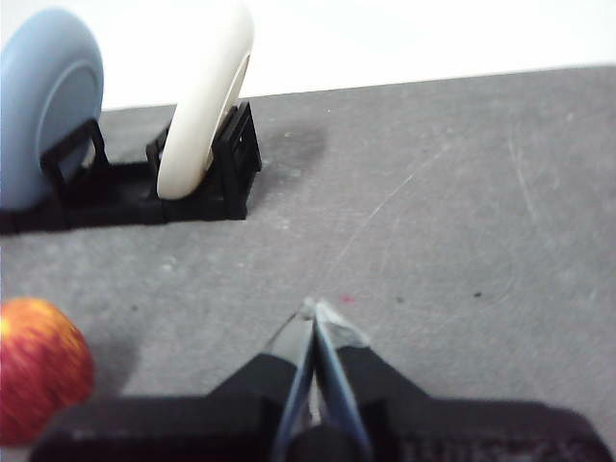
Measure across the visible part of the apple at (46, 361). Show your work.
True span ≈ 6.5 cm
Opposite edges: (46, 301), (46, 422)
Span in the image = 422 - 301 = 121 px
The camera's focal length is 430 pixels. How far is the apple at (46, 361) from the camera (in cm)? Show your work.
Depth = focal length × true span / span in the image = 430 × 6.5 / 121 = 23.1 cm
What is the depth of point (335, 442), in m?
0.092
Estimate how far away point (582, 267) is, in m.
0.311
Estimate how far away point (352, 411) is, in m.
0.078
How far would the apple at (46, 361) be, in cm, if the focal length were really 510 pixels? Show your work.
Depth = focal length × true span / span in the image = 510 × 6.5 / 121 = 27.4 cm
